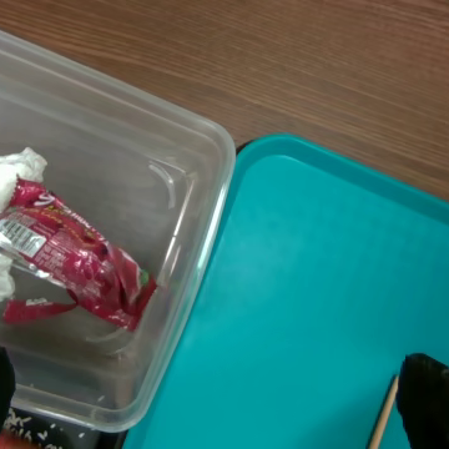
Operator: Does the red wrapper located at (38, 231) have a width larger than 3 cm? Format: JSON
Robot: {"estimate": true}
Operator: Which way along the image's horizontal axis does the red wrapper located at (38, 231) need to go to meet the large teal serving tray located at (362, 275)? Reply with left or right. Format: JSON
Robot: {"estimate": "right"}
